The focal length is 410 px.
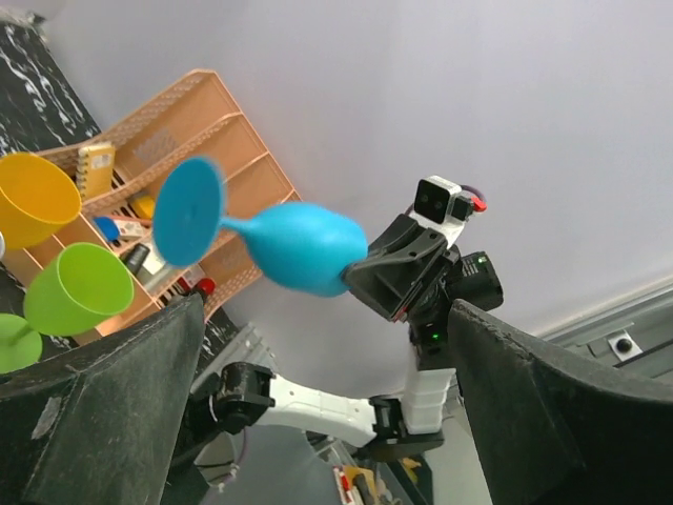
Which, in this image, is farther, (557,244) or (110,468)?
(557,244)

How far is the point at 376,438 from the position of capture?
65.2 cm

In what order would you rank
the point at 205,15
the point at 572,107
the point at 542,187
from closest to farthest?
1. the point at 572,107
2. the point at 542,187
3. the point at 205,15

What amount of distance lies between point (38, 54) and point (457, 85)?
2.494 feet

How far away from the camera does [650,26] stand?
60.3 centimetres

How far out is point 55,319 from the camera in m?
0.399

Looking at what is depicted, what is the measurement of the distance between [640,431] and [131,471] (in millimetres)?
102

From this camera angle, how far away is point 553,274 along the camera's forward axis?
2.452 ft

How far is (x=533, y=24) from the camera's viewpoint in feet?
2.072

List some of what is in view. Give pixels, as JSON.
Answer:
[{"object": "glass", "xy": [300, 247]}]

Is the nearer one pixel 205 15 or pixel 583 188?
pixel 583 188

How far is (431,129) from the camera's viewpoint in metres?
0.708

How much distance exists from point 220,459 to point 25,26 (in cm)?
85.4

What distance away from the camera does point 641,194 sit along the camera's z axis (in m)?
0.677

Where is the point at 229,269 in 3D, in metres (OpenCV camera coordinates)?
(-0.194, 0.029, 0.809)

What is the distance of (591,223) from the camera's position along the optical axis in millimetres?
706

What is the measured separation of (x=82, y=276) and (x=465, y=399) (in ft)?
1.403

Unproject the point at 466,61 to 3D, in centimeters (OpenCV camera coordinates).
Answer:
(22.4, -31.5, 66.6)
